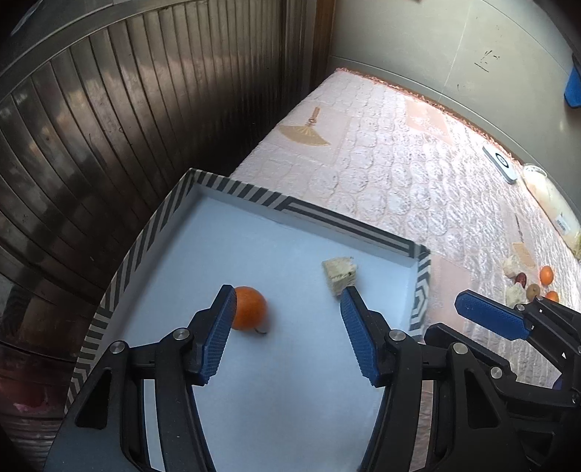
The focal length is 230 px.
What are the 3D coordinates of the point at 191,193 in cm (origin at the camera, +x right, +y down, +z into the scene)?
(-9.6, -4.1, 20.4)

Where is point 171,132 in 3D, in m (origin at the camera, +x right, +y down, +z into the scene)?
(-0.161, -0.140, 0.255)

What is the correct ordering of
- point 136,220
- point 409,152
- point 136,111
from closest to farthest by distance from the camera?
point 136,111
point 136,220
point 409,152

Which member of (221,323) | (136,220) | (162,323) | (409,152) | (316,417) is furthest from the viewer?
(409,152)

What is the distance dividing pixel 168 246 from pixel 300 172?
157mm

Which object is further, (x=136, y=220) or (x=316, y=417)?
(x=136, y=220)

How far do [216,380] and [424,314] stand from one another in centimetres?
16.0

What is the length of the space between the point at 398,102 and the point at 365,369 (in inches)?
18.91

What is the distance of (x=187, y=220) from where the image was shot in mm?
203

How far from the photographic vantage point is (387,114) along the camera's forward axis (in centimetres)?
33.6

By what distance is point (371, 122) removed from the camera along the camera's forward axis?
31.5cm

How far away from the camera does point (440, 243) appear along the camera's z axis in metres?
0.21

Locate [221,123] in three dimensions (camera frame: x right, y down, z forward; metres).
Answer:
(-0.120, -0.199, 0.355)

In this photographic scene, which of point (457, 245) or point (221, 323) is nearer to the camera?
point (221, 323)

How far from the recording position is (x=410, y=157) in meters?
0.28

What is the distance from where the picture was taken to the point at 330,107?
329mm

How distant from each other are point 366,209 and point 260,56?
0.38 meters

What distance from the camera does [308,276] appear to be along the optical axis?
0.18 metres

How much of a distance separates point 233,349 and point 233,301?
65 millimetres

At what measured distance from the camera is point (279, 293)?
6.94 inches

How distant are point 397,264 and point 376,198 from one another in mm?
78

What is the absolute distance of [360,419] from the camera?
0.13 metres

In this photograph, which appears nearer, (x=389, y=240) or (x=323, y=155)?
(x=389, y=240)
